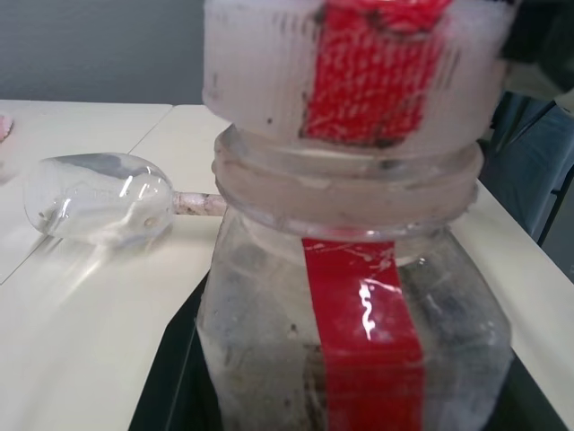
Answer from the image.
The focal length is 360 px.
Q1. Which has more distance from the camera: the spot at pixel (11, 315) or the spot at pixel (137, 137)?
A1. The spot at pixel (137, 137).

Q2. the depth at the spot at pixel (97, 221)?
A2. 24.8 centimeters.

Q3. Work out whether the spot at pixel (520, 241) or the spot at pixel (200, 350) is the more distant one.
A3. The spot at pixel (520, 241).

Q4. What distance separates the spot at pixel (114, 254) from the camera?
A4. 26.8 centimeters.

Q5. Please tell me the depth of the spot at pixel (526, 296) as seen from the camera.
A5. 24.2 centimeters.

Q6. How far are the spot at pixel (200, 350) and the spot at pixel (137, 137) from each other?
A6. 46.4 centimeters.

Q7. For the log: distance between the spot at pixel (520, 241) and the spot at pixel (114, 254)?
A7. 32.9 centimeters.

